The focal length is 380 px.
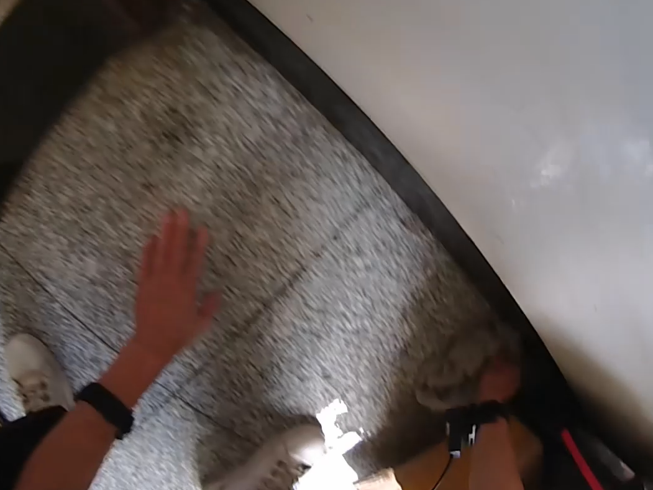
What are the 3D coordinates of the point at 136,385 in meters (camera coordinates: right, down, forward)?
(-0.177, 0.141, 0.318)

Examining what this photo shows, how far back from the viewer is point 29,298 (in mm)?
398

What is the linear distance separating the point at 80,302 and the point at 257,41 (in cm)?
39.8

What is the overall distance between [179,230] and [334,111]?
22.9cm

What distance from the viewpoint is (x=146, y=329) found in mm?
356

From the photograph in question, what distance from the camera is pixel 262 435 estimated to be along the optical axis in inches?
20.95

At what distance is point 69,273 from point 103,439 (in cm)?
23.1

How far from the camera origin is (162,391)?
477 mm

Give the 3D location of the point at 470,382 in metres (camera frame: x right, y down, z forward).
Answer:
(0.228, 0.216, 0.540)

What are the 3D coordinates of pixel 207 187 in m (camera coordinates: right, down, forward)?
(-0.136, -0.065, 0.422)

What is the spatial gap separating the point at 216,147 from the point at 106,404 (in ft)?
0.99

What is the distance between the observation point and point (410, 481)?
0.52m

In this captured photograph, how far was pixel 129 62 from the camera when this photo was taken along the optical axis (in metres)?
0.36

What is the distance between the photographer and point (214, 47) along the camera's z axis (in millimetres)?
382

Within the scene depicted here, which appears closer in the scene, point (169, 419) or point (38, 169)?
point (38, 169)

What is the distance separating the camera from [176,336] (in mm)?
369

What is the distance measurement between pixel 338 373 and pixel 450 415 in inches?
7.03

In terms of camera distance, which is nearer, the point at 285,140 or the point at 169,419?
the point at 285,140

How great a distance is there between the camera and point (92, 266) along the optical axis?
410 millimetres

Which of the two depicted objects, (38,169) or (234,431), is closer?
(38,169)

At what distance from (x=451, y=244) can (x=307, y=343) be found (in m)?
0.24
